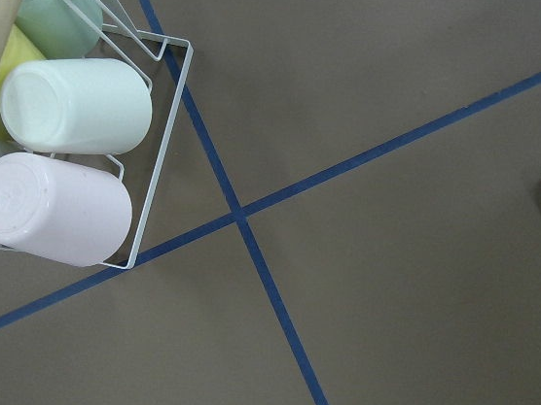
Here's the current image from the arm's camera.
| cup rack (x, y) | (167, 119) |
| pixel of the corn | No corn visible. |
